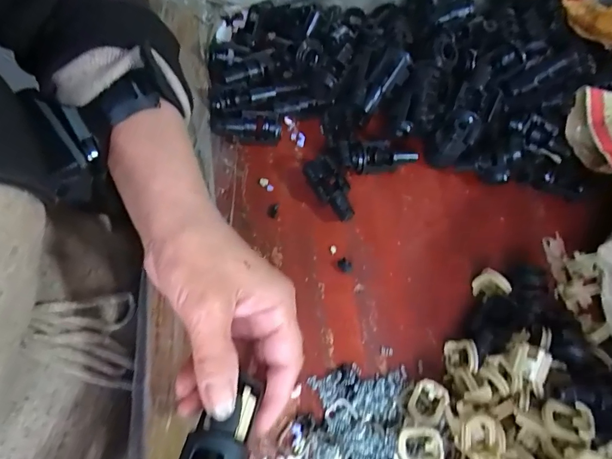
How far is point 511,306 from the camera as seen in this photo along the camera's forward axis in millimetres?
293

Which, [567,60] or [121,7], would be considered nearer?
[121,7]

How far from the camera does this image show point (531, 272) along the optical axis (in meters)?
0.30

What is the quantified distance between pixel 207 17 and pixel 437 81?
8.55 inches

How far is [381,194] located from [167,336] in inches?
7.77

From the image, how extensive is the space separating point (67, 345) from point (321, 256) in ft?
0.57

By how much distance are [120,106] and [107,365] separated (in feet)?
0.52

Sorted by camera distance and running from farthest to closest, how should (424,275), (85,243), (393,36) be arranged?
(393,36)
(424,275)
(85,243)

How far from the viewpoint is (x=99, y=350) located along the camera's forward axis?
25.3 cm

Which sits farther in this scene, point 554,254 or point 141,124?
point 554,254

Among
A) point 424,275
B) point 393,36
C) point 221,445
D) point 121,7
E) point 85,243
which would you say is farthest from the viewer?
point 393,36

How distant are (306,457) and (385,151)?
235 mm

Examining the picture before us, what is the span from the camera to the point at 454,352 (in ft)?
0.95

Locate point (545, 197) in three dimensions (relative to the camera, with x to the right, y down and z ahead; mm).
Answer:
(207, -28, 356)

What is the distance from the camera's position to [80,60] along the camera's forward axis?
0.21m

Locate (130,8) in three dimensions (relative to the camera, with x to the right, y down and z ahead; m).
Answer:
(-0.096, -0.121, 0.225)

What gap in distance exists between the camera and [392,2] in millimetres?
403

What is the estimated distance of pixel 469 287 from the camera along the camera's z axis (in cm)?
31.6

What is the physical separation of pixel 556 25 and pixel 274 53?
271mm

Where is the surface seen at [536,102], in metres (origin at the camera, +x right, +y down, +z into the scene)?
(0.193, -0.107, 0.345)

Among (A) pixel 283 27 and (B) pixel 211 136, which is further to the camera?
(A) pixel 283 27

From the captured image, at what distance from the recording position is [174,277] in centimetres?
19.3

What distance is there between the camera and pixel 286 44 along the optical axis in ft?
1.15
